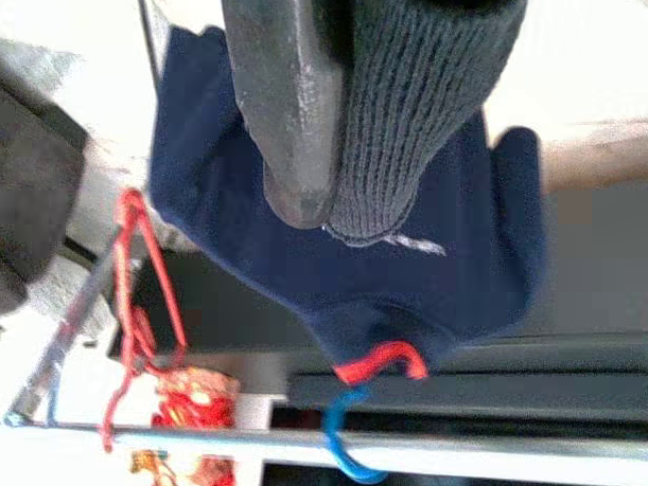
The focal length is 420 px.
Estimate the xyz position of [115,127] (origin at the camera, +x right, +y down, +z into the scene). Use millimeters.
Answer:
(-540, -298, 1084)

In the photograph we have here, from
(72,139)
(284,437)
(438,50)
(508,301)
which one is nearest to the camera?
(438,50)

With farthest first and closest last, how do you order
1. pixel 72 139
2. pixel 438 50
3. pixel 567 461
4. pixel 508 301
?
pixel 72 139, pixel 508 301, pixel 567 461, pixel 438 50

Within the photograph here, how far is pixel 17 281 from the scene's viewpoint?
0.955 metres

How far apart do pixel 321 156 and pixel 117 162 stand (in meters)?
1.287

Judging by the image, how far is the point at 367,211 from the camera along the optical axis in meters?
0.080

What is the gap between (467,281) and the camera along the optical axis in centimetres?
37.1

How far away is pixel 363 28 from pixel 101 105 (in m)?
1.147

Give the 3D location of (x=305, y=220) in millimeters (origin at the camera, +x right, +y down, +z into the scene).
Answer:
(-4, -4, 85)

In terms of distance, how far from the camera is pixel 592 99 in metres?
0.881

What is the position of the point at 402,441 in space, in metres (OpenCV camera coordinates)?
(0.050, 0.127, 0.269)

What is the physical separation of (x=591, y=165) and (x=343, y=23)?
3.793 ft

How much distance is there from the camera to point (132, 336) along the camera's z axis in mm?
454

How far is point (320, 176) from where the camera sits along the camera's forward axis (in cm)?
7.0

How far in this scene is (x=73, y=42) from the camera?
0.902 meters

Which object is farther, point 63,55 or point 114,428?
point 63,55

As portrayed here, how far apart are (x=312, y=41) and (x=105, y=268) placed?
0.660m

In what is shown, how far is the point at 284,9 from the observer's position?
0.062m

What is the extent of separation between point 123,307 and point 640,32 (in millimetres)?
964

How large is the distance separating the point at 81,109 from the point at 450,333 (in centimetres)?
107.5

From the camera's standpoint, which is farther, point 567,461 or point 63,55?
point 63,55

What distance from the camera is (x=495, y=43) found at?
0.212 ft

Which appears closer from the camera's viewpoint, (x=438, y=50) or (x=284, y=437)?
(x=438, y=50)
